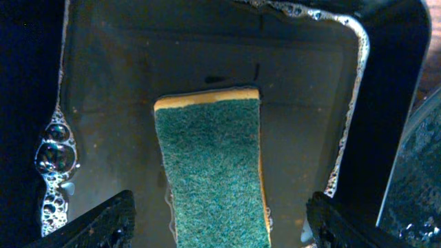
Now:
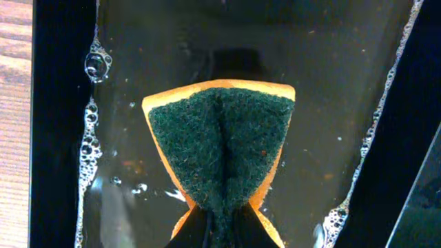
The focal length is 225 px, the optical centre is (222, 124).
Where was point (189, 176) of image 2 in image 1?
moved
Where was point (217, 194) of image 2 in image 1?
moved
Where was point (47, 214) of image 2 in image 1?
out of view
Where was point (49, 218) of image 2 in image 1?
out of view
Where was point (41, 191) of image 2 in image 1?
out of view
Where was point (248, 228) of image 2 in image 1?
on the gripper
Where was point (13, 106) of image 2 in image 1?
out of view
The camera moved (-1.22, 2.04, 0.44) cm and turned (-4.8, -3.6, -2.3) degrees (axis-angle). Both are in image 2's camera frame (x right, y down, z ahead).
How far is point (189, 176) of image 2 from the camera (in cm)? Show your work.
In image 1: it moved, so can't triangulate
Depth by eye ≈ 7.8 cm
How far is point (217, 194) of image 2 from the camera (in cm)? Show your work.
In image 1: it moved, so can't triangulate
Depth by eye ≈ 7.8 cm
